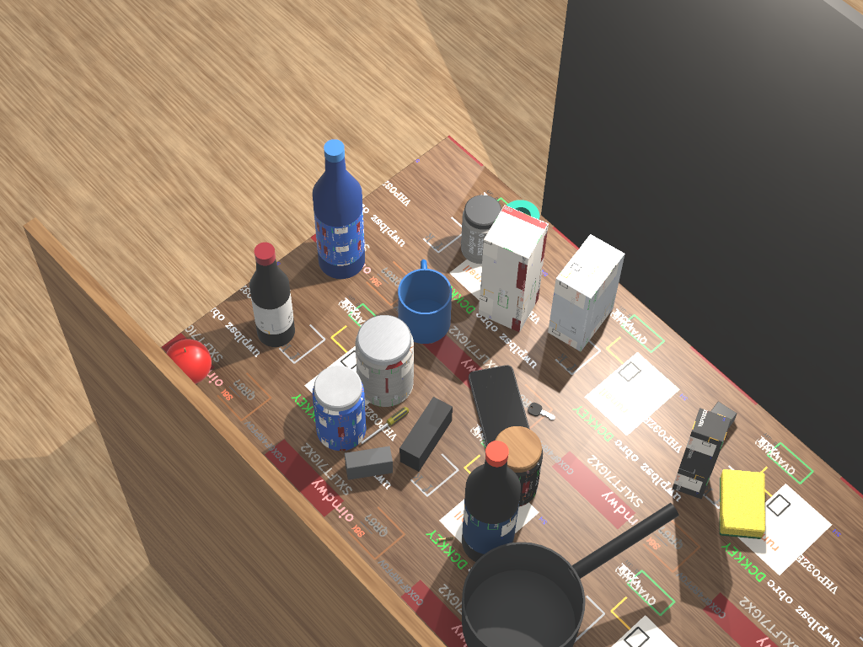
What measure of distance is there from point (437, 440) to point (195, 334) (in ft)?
1.398

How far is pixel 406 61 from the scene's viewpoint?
12.048ft

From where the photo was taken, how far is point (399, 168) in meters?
3.516

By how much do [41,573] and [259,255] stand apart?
1052 mm

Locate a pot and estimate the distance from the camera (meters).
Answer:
(537, 590), 2.276 meters

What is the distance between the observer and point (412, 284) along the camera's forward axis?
97.48 inches

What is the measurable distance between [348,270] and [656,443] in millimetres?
559

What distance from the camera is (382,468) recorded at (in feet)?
7.721

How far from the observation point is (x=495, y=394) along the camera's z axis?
243.4cm

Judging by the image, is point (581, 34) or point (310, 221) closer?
point (581, 34)

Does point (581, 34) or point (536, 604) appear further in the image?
point (581, 34)

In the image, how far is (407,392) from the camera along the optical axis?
241.8 centimetres

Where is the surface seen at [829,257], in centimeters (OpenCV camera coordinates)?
(64.8, -10.8, 256.8)

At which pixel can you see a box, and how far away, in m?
(701, 453), 2.241 m

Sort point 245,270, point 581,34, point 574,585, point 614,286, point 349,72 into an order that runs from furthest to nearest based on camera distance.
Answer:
point 349,72 > point 245,270 > point 581,34 > point 614,286 > point 574,585

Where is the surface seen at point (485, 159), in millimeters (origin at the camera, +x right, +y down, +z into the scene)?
(120, -367, 3530)

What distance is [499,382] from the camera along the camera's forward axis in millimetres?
2444

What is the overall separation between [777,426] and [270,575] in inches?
31.97

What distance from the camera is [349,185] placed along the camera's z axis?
2.370m
